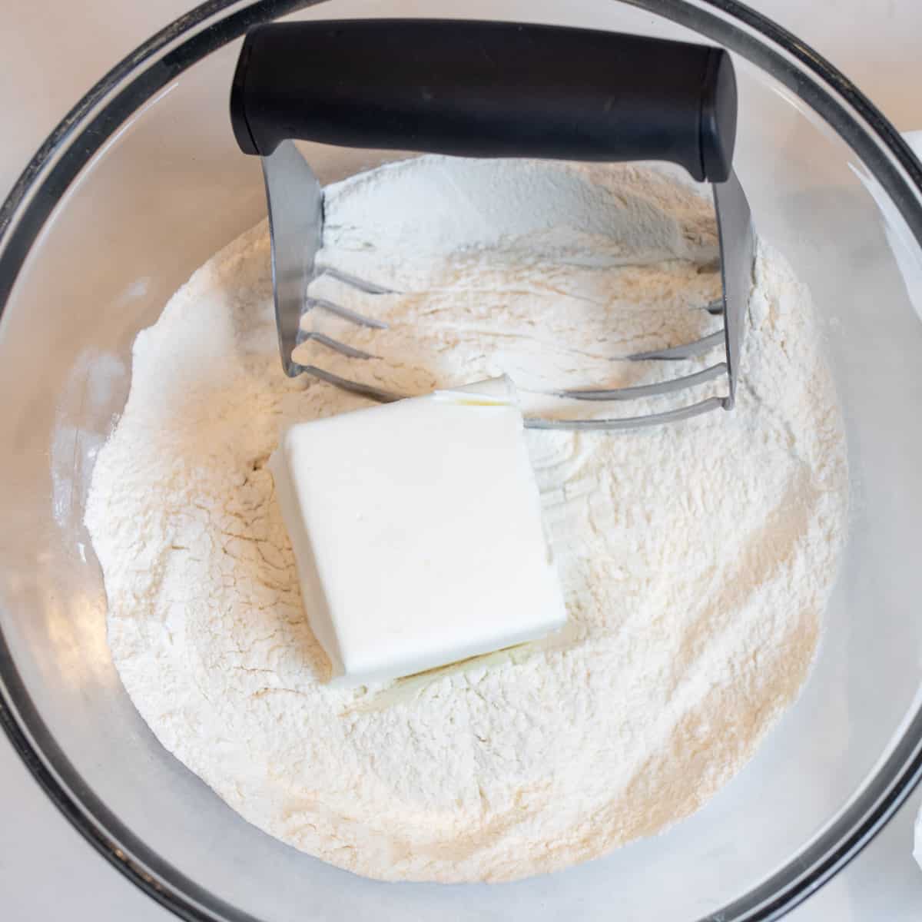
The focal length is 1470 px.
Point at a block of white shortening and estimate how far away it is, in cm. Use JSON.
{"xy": [416, 532], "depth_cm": 34.6}
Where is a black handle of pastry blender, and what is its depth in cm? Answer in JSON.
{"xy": [485, 93], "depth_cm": 31.8}
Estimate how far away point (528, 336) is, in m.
0.37
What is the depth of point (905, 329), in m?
0.37
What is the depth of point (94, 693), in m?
0.38
